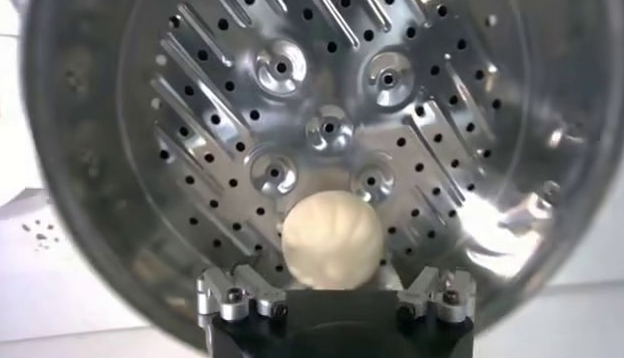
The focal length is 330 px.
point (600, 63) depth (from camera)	17.3 centimetres
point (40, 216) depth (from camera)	40.8 centimetres
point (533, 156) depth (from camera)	21.7 centimetres
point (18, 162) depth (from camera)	37.3 centimetres
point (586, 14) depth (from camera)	16.9 centimetres
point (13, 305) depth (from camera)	46.8 centimetres
